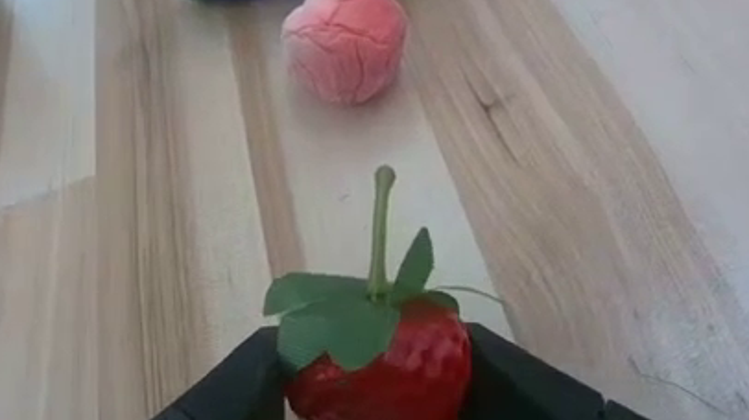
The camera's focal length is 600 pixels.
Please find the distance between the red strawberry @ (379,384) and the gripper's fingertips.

0.8 inches

